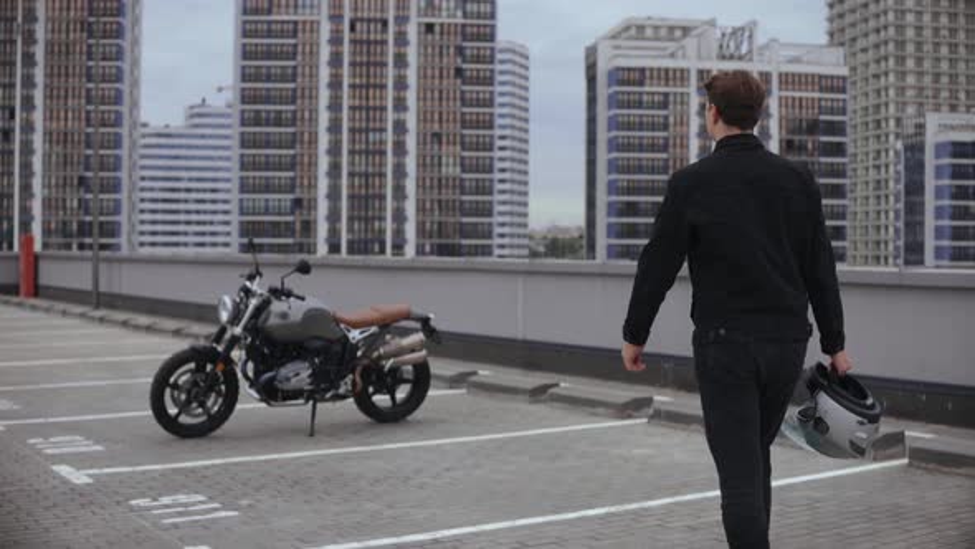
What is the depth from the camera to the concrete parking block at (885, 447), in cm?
792.2
